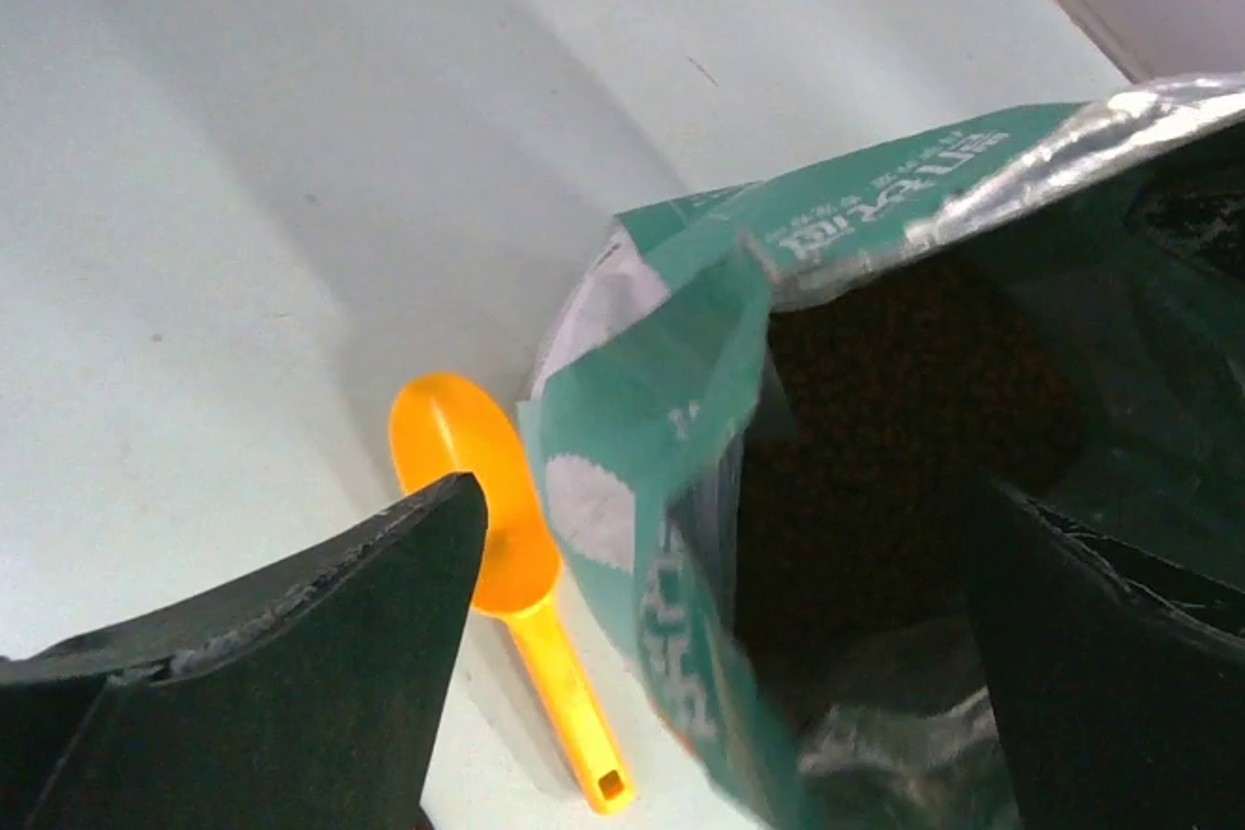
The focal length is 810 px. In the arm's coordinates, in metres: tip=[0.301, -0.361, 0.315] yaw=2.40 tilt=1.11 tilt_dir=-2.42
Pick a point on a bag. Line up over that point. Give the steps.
Bag: at (1236, 230)
Going straight down, the gripper lands at: (606, 542)
Gap right in the picture ≈ 0.072 m
Gap up in the picture ≈ 0.034 m
Picture right, in the arm's axes = (cos(yaw), sin(yaw)) = (cos(2.40), sin(2.40)) = (-0.737, 0.675)
Picture up, in the arm's axes = (-sin(yaw), cos(yaw)) = (-0.675, -0.737)
Move = gap right × picture right + gap up × picture up = 0.072 × (-0.737, 0.675) + 0.034 × (-0.675, -0.737) = (-0.076, 0.024) m
Target = tip + move = (0.301, -0.361) + (-0.076, 0.024) = (0.225, -0.337) m
Distance to move = √((-0.076)² + 0.024²) = 0.080 m
Already lined up (within 0.02 m)? 0.080 ≥ 0.02, so no
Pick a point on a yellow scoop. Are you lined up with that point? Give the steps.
Yellow scoop: at (451, 434)
Going straight down, the gripper lands at: (606, 542)
Gap right in the picture ≈ -0.080 m
Gap up in the picture ≈ 0.050 m
Picture right, in the arm's axes = (cos(yaw), sin(yaw)) = (cos(2.40), sin(2.40)) = (-0.737, 0.675)
Picture up, in the arm's axes = (-sin(yaw), cos(yaw)) = (-0.675, -0.737)
Move = gap right × picture right + gap up × picture up = -0.080 × (-0.737, 0.675) + 0.050 × (-0.675, -0.737) = (0.025, -0.091) m
Target = tip + move = (0.301, -0.361) + (0.025, -0.091) = (0.326, -0.452) m
Distance to move = √(0.025² + (-0.091)²) = 0.094 m
Lined up (within 0.02 m)? 0.094 ≥ 0.02, so no
